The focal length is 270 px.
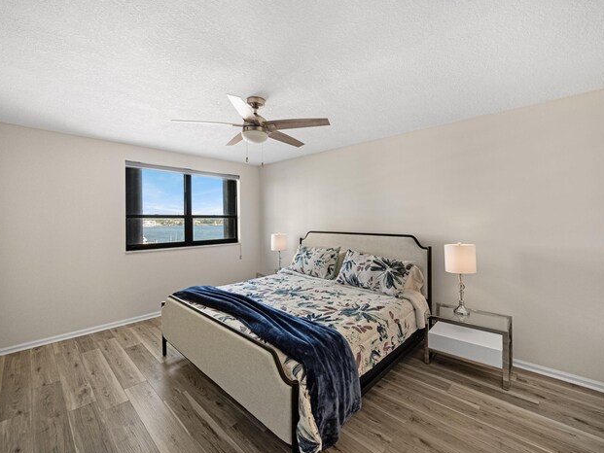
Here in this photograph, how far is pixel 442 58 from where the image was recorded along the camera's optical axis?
1.75 meters

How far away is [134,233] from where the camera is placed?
3.89 metres

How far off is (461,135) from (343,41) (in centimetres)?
192

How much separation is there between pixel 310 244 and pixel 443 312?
2000mm

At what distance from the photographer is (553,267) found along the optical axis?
236 cm

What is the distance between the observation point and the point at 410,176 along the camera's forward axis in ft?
10.5

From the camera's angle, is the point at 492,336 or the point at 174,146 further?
the point at 174,146

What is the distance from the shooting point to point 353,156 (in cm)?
374

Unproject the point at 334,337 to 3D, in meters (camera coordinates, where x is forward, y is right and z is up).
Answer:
(1.79, 0.22, -0.75)

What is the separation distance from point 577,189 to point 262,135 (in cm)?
272

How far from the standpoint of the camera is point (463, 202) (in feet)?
9.28

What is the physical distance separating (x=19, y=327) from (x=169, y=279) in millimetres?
1582

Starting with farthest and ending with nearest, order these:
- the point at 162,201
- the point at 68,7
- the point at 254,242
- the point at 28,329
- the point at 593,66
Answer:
1. the point at 254,242
2. the point at 162,201
3. the point at 28,329
4. the point at 593,66
5. the point at 68,7

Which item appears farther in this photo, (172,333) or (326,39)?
(172,333)

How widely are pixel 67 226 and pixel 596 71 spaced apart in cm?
524

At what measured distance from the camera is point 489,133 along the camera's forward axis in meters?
2.66

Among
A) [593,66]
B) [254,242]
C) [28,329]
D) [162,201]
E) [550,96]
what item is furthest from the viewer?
[254,242]

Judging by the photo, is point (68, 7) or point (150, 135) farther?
point (150, 135)

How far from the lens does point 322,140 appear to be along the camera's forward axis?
3531 millimetres

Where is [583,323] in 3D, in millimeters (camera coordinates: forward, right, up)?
(2244, 2389, -821)

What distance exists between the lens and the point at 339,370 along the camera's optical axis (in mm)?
1668

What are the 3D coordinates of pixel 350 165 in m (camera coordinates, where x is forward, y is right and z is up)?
(3.77, 0.69, 0.87)

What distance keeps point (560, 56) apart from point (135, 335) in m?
4.71
